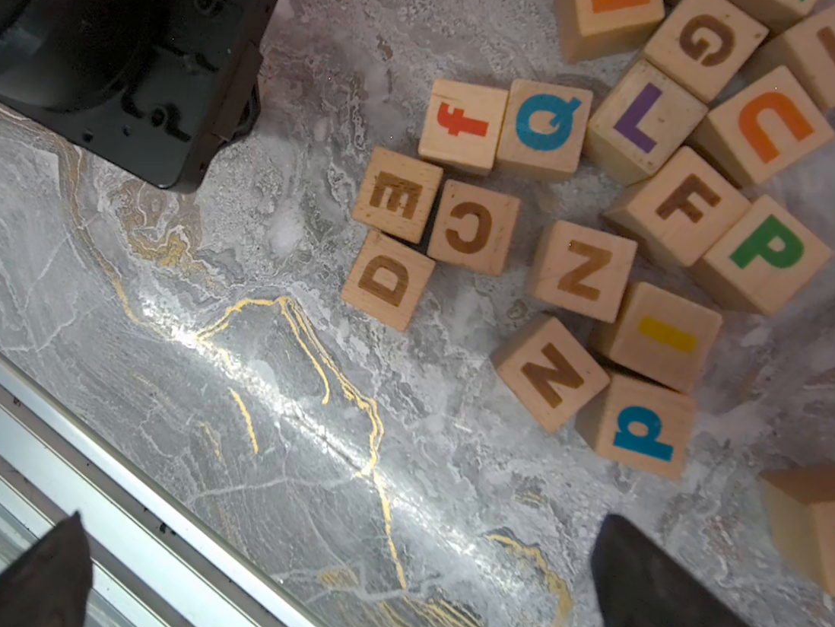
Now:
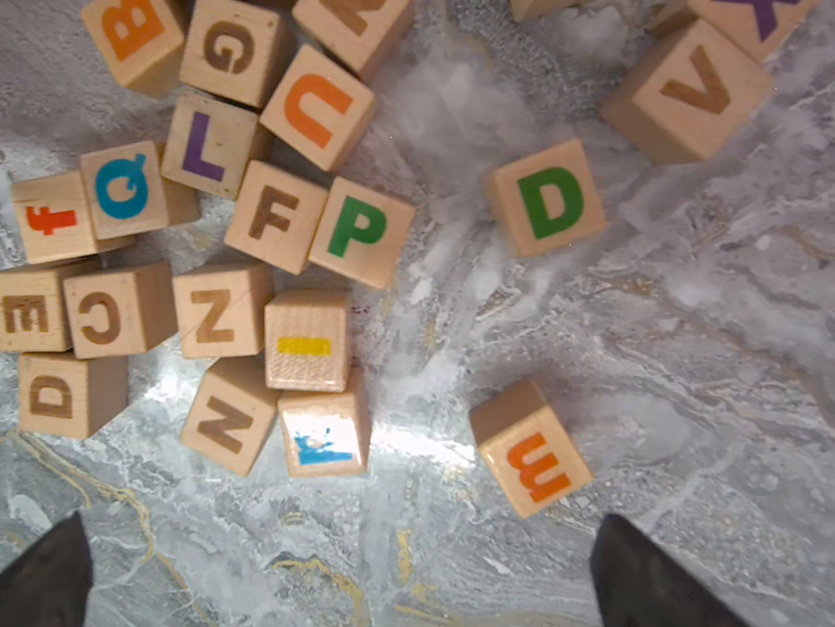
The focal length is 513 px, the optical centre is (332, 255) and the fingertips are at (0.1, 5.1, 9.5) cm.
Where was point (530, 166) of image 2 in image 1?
out of view
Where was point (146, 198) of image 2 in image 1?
[565, 139]
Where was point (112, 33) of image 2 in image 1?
out of view
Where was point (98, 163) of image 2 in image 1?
[531, 91]
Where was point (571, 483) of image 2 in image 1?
out of view
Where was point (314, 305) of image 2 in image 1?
[691, 301]
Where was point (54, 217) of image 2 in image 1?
[465, 121]
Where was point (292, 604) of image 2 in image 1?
[492, 583]
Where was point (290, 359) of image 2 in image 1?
[646, 341]
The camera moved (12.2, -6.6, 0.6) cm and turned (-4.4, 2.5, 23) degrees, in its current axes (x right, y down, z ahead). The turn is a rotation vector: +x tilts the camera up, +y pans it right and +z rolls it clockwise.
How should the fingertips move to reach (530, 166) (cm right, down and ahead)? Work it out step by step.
In image 1: out of view, so can't triangulate
Estimated depth ≈ 16.8 cm
Right of the camera ≈ 6.5 cm
Down from the camera ≈ -2.7 cm
From the fingertips = (right, down, depth) - fingertips = (6.5, -2.7, 16.8) - (0.1, 5.1, 9.5) = (6.4, -7.8, 7.3) cm
Between the fingers? no
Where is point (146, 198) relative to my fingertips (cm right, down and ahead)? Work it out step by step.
In image 1: (565, 139)
Lens distortion: small
Without the rotation = (565, 139) rotated by (4.4, -2.5, -23) degrees = (473, 21)
Parallax in x = 473 - 146 = 327 px
Pixels from centre = 473 - 332 = 141 px
Depth = (focal length · move right - pixels from centre · move ahead) / parallax = (513 · 12.2 - 141 · 0.6) / 327 = (6258.6 - 84.6) / 327 = 6174 / 327 = 18.9 cm
Right of the camera = (x - centre x) · depth / focal length = (146 - 332) · 18.9 / 513 = -6.9 cm
Down from the camera = (y - centre y) · depth / focal length = (198 - 255) · 18.9 / 513 = -2.1 cm
From the fingertips = (right, down, depth) - fingertips = (-6.9, -2.1, 18.9) - (0.1, 5.1, 9.5) = (-7.0, -7.2, 9.4) cm
Between the fingers? no
